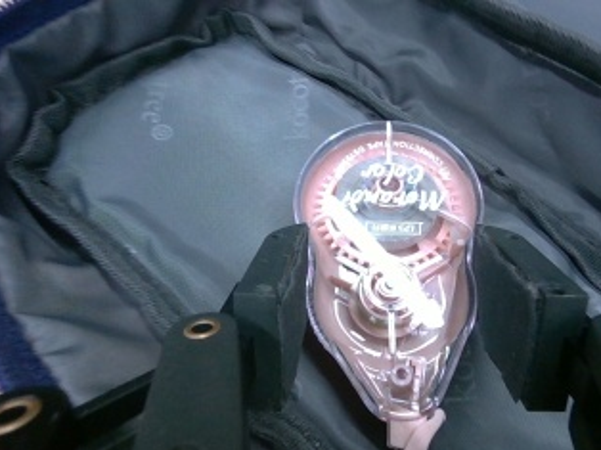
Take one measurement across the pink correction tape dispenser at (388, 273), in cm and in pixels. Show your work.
Physical size: about 6.8 cm
Edges: (388, 123), (388, 422)
Size in the image = 422 - 123 = 299 px
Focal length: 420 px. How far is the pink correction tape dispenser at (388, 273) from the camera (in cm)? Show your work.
Distance = focal length * physical size / size in the image = 420 * 6.8 / 299 = 9.6 cm
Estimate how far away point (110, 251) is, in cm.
10.9
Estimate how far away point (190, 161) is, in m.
0.129
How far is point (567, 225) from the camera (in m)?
0.122
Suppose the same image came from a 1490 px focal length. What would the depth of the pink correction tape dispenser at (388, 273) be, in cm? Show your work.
Distance = focal length * physical size / size in the image = 1490 * 6.8 / 299 = 33.9 cm
